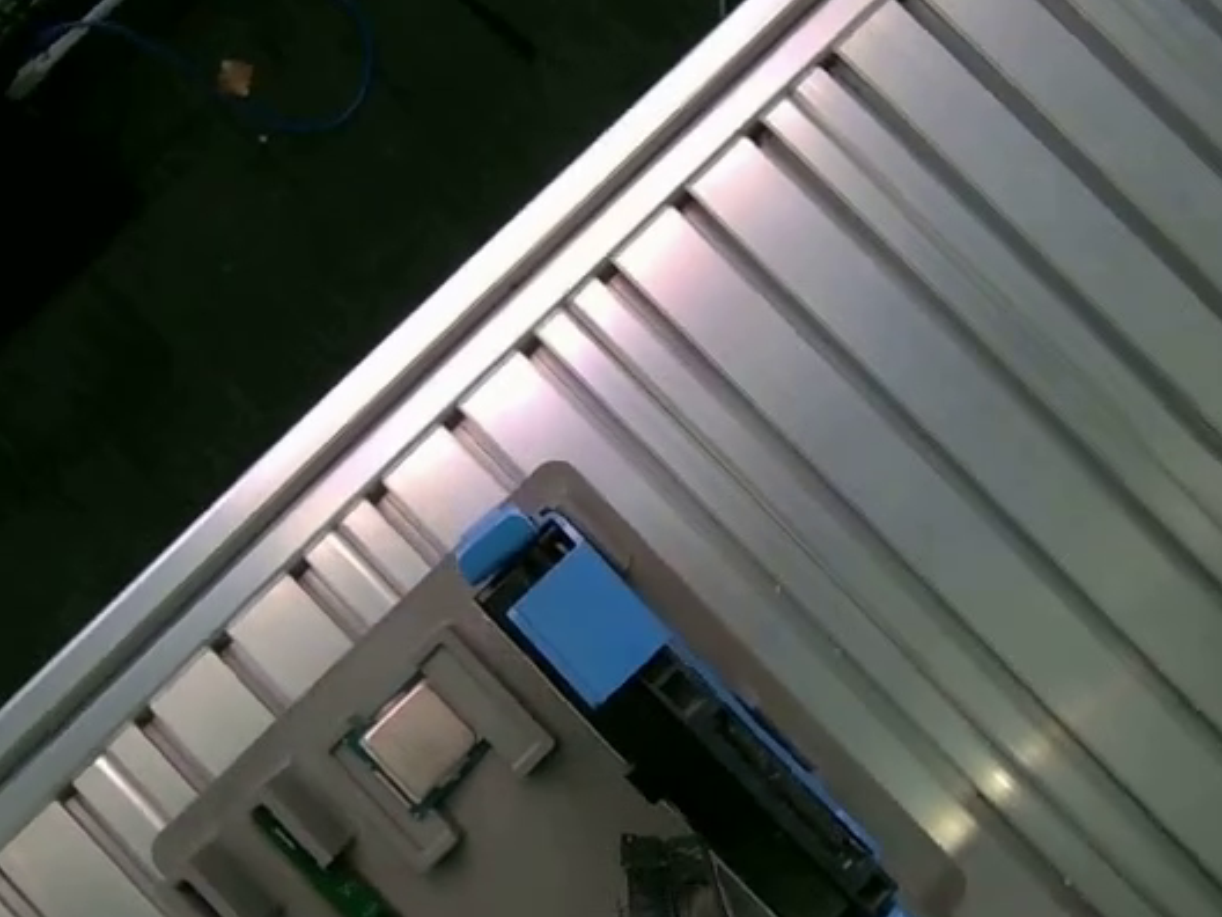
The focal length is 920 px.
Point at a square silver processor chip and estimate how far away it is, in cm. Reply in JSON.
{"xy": [417, 744], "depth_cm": 31.6}
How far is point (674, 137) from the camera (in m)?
0.35
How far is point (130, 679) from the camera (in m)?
0.33
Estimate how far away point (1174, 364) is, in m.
0.34
